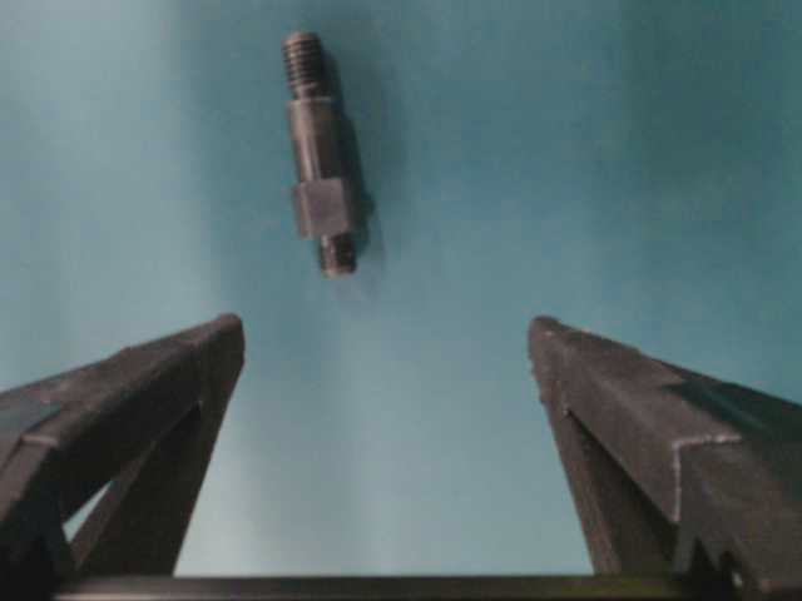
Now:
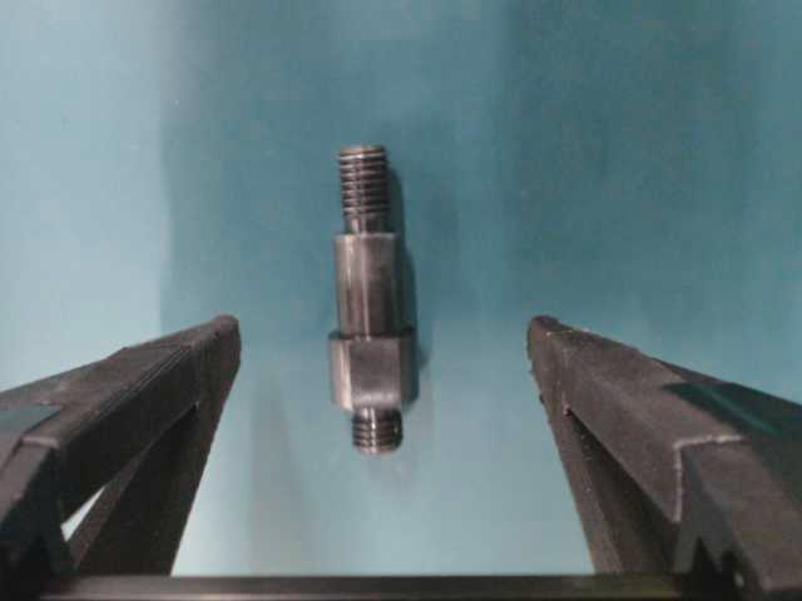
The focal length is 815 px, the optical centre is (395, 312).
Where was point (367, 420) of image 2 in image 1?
[330, 250]
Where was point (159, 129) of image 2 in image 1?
[148, 44]
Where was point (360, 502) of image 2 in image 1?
[338, 331]
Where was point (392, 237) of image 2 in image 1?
[330, 100]
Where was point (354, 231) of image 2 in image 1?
[298, 96]
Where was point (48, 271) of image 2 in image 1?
[77, 165]
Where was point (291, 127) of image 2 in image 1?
[246, 29]
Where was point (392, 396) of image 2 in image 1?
[345, 225]
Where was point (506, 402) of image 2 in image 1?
[445, 234]
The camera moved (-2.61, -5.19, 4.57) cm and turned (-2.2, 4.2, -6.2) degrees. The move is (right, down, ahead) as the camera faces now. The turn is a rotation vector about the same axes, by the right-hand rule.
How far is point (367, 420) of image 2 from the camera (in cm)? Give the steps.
In image 1: (330, 250)
Lens distortion: small
Without the rotation = (330, 250) rotated by (2.2, -4.2, 6.2) degrees = (278, 208)
Parallax in y = 208 - 420 = -212 px
Pixels from centre = 208 - 312 = -104 px
Depth = (focal length * move down - pixels from centre * move ahead) / parallax = (815 * (-5.19) - (-104) * 4.57) / (-212) = (-4229.85 - (-475.28)) / (-212) = -3754.57 / (-212) = 17.7 cm
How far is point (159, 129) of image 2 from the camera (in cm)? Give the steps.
In image 1: (148, 44)
Lens distortion: small
Without the rotation = (148, 44) rotated by (2.2, -4.2, 6.2) degrees = (111, -28)
Parallax in y = -28 - 129 = -157 px
Pixels from centre = -28 - 312 = -340 px
Depth = (focal length * move down - pixels from centre * move ahead) / parallax = (815 * (-5.19) - (-340) * 4.57) / (-157) = (-4229.85 - (-1553.8)) / (-157) = -2676.05 / (-157) = 17.0 cm
